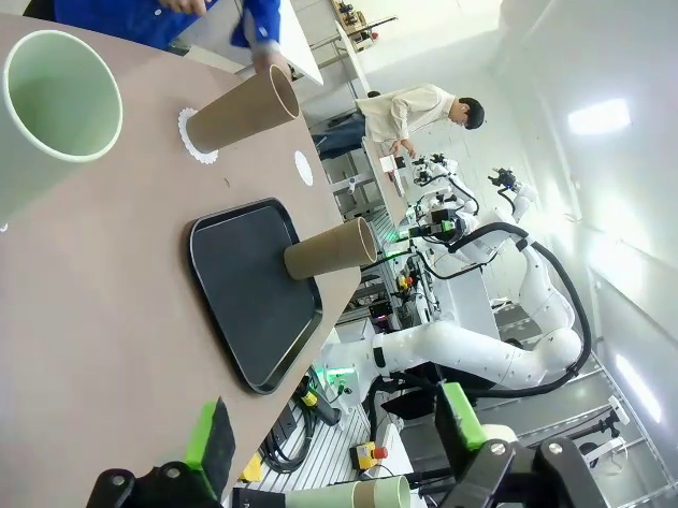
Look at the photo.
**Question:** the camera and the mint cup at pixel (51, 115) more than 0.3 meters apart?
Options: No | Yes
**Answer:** No

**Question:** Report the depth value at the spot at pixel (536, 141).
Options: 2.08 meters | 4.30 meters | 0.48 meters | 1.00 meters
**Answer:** 4.30 meters

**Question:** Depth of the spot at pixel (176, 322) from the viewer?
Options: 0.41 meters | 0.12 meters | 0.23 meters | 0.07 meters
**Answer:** 0.41 meters

